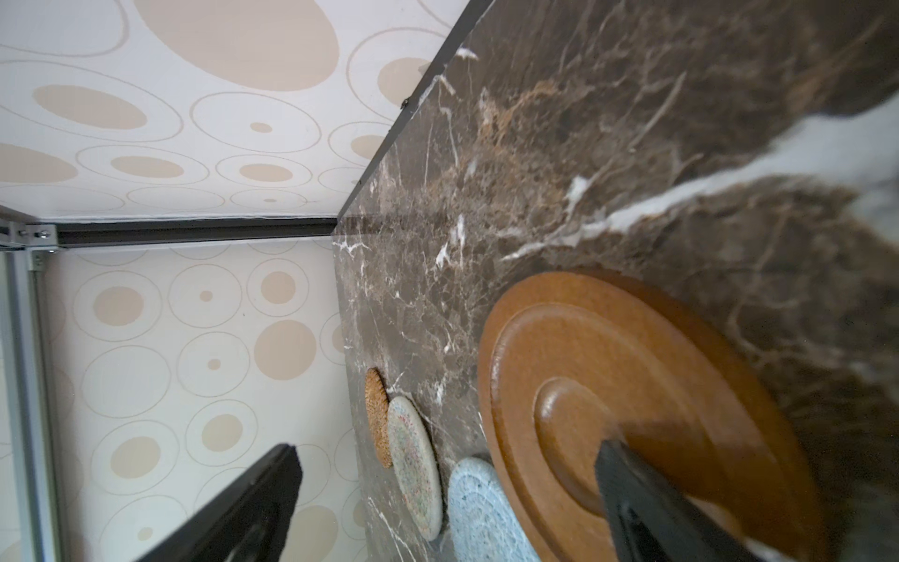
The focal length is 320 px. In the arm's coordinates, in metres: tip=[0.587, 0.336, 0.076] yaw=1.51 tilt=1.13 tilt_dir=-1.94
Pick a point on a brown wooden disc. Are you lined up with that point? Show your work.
Brown wooden disc: at (600, 361)
Where the gripper would land if lowered straight down: (559, 414)
Error right in the picture ~ 0.017 m
Error up in the picture ~ 0.027 m
Picture right, in the arm's axes = (cos(yaw), sin(yaw)) = (cos(1.51), sin(1.51)) = (0.061, 0.998)
Picture up, in the arm's axes = (-sin(yaw), cos(yaw)) = (-0.998, 0.061)
Move = error right * picture right + error up * picture up = 0.017 * (0.061, 0.998) + 0.027 * (-0.998, 0.061) = (-0.026, 0.019) m
New position = tip + move = (0.587, 0.336) + (-0.026, 0.019) = (0.561, 0.355) m
Distance to move = sqrt((-0.026)**2 + 0.019**2) = 0.032 m
Lined up (within 0.02 m)? 0.032 >= 0.02, so no
